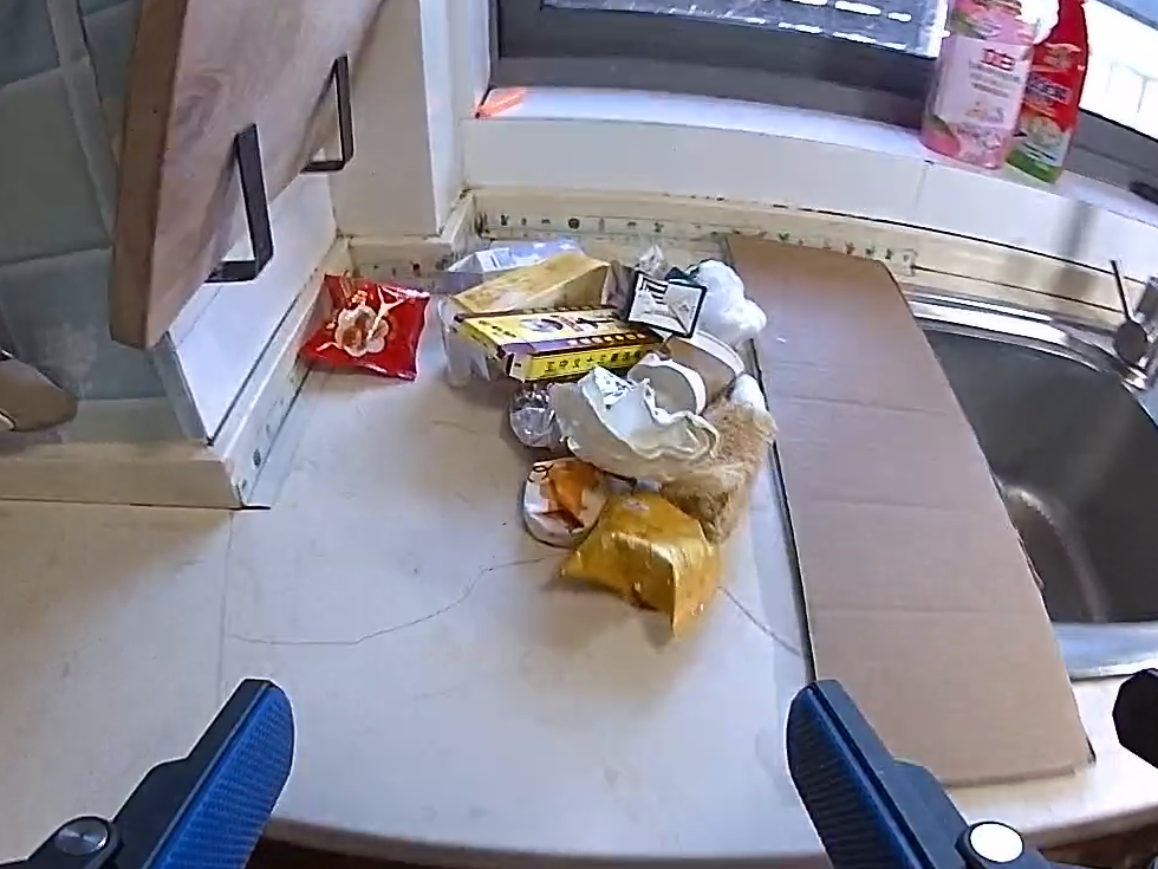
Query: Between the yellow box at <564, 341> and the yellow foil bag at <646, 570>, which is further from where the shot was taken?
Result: The yellow box
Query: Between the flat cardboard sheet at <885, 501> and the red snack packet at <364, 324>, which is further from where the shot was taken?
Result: The red snack packet
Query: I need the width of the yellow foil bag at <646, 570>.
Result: 7.5 cm
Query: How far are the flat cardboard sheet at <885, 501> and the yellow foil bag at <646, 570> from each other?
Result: 17.9 cm
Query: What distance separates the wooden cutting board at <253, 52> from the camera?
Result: 25.8 cm
